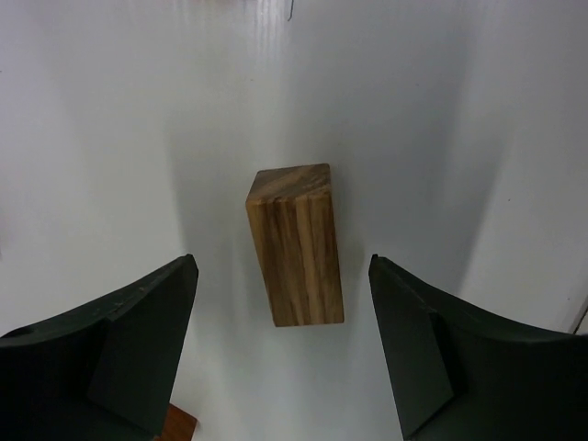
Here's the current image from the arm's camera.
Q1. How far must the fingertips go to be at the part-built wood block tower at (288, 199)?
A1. The gap from the gripper tips to the part-built wood block tower at (288, 199) is around 4.1 centimetres.

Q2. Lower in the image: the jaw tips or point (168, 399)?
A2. In the image, point (168, 399) appears lower than the jaw tips.

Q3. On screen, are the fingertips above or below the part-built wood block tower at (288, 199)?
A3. The fingertips appear below the part-built wood block tower at (288, 199) in the photo.

